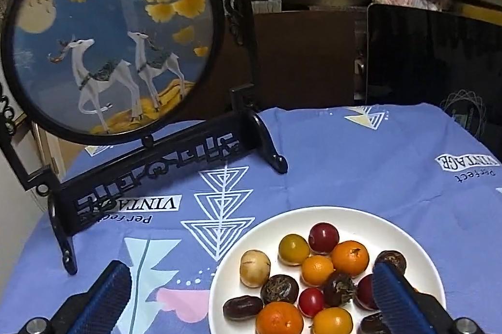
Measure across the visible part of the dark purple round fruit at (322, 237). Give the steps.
True span ≈ 3.8 cm
Endpoints: (313, 250), (332, 225)
Span in the image = √((332 - 313)² + (250 - 225)²) = 31 px
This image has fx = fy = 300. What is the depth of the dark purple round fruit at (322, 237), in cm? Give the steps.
Distance from the camera = focal length · true span / span in the image = 300 · 3.8 / 31 = 36.8 cm
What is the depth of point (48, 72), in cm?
29.3
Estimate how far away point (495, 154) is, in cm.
114.1
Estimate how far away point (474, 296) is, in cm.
27.0
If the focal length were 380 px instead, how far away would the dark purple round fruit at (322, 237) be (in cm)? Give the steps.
Distance from the camera = focal length · true span / span in the image = 380 · 3.8 / 31 = 46.6 cm
